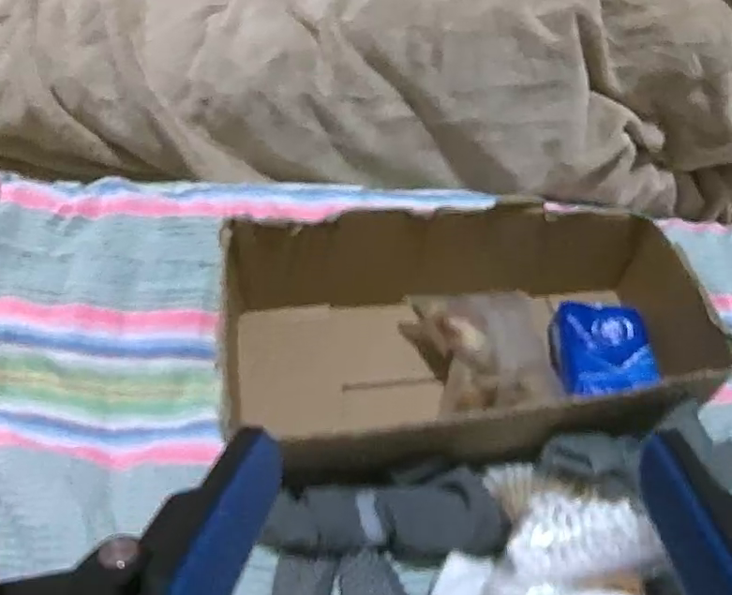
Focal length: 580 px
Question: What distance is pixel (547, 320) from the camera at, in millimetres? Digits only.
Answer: 343

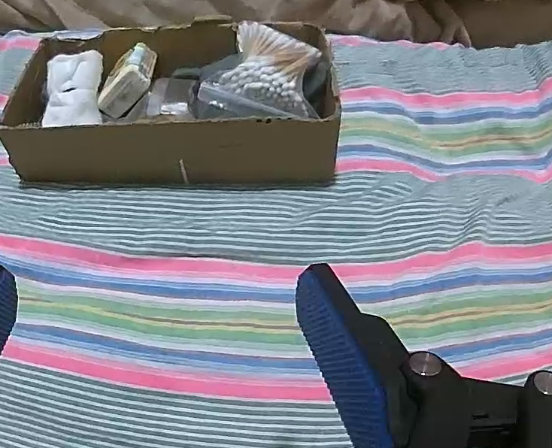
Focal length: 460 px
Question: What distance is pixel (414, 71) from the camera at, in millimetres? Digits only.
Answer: 419

